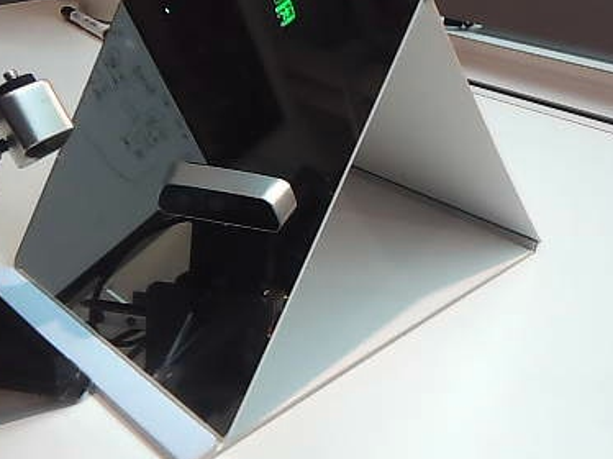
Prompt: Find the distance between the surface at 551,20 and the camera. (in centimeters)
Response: About 82.1 cm

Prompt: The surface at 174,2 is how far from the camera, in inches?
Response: About 14.2 in

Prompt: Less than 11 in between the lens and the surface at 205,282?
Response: No

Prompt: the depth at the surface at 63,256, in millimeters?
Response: About 406 mm

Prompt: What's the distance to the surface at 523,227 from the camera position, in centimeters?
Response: About 47.2 cm

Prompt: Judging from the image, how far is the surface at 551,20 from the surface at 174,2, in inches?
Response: About 22.8 in

